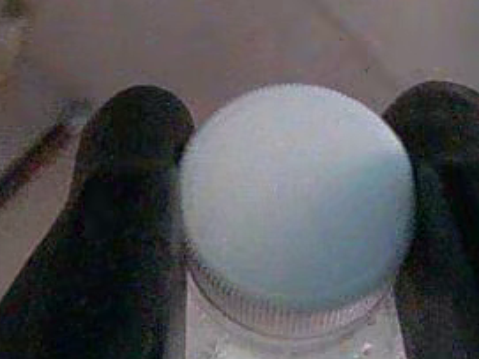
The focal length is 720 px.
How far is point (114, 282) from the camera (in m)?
0.06
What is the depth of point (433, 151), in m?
0.08
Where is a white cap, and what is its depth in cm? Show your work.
Location: (294, 175)
Edge pixels: (296, 85), (296, 335)
Size in the image = 335 - 85 = 250 px
Real size ≈ 2.9 cm
Distance from the camera = focal length · real size / size in the image = 720 · 2.9 / 250 = 8.4 cm
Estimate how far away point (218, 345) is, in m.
0.09
